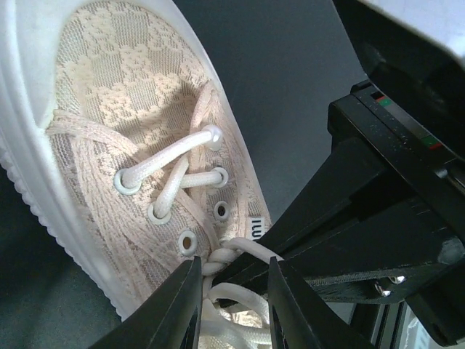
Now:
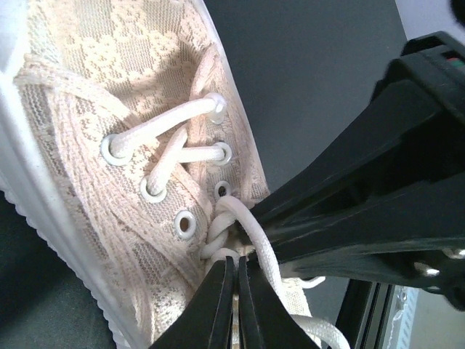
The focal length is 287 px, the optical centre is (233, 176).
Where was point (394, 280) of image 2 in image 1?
moved
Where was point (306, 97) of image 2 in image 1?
[308, 111]
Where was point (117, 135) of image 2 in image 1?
[127, 169]
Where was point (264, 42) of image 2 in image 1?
[265, 64]
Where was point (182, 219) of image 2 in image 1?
[185, 238]
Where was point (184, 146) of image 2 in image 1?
[186, 173]
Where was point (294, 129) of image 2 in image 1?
[297, 144]
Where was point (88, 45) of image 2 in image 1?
[102, 93]
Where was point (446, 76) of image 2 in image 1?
moved
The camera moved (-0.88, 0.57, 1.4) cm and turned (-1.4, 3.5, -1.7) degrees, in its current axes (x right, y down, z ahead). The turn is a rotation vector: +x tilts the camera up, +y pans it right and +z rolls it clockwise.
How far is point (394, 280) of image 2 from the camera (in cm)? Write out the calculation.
Match in image 1: it moved, so can't triangulate
Estimated depth ≈ 11.2 cm
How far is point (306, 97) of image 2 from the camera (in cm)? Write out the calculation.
Match in image 1: (308, 111)
Lens distortion: small
With the camera's turn undone = (308, 111) rotated by (1.4, -3.5, 1.7) degrees = (292, 107)
Parallax in x = 292 − 306 = -14 px
Pixels from centre = 292 − 233 = 59 px
Depth = (focal length × move right − pixels from centre × move ahead) ÷ parallax = (287 × (-0.88) − 59 × 1.4) ÷ (-14) = (-252.56 − 82.6) ÷ (-14) = -335.16 ÷ (-14) = 23.9 cm
